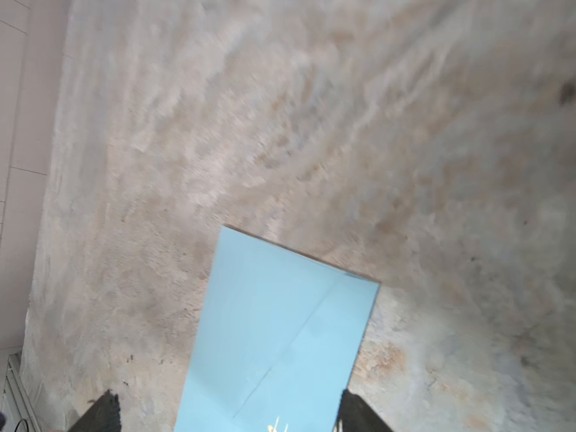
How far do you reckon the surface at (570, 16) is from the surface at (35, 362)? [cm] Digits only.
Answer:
64.4
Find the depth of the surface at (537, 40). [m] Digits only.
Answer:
0.139
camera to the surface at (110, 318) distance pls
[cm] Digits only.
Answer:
28.3
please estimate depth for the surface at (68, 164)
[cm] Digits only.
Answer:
39.5
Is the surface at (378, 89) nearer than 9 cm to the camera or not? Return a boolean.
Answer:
False
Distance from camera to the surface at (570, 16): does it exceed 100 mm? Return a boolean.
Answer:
True
